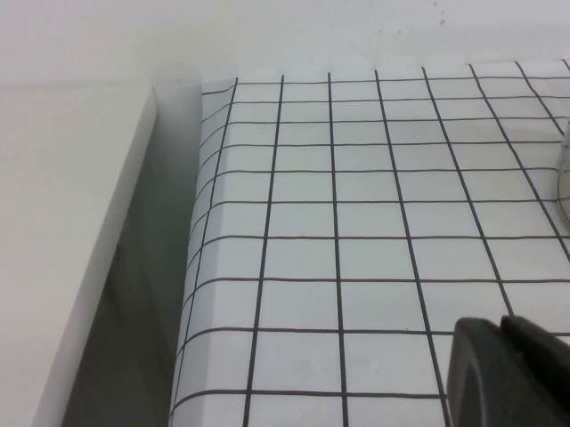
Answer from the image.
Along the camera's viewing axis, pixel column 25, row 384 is 29.2 cm out.
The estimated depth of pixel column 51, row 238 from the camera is 38.3 cm.
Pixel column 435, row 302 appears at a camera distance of 31.2 cm.
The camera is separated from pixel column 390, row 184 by 39.8 cm.
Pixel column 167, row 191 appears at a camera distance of 62.4 cm.
